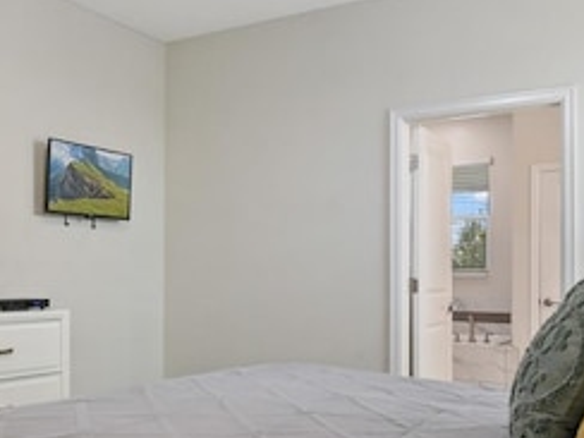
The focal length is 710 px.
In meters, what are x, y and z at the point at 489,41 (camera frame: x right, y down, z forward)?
(0.98, -0.91, 3.97)

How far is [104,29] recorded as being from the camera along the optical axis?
4.35 meters

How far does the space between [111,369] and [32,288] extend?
2.74 feet

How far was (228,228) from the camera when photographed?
4.59 m

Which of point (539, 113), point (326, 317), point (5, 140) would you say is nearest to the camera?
point (5, 140)

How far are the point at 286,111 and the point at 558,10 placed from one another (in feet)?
5.00

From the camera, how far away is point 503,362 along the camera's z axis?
6774 millimetres

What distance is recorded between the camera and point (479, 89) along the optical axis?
13.0ft

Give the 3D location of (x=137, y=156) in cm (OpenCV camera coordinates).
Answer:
(-103, -41, 459)

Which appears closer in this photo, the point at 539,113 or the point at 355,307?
the point at 355,307

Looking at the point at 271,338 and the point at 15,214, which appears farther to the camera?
the point at 271,338

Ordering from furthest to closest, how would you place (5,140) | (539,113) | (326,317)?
(539,113)
(326,317)
(5,140)

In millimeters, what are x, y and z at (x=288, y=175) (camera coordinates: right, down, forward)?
(-51, -258, 4439)

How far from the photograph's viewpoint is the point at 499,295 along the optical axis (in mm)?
8109

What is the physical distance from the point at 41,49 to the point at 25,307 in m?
1.51

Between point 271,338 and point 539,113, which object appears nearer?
point 271,338

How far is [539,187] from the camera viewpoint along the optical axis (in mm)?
6689

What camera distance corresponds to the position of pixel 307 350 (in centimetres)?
431

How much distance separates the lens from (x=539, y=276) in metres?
6.50

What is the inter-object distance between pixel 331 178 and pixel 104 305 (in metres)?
1.58

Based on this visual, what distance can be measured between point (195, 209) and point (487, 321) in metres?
4.39

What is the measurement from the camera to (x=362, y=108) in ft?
14.0

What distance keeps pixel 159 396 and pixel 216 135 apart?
280 cm
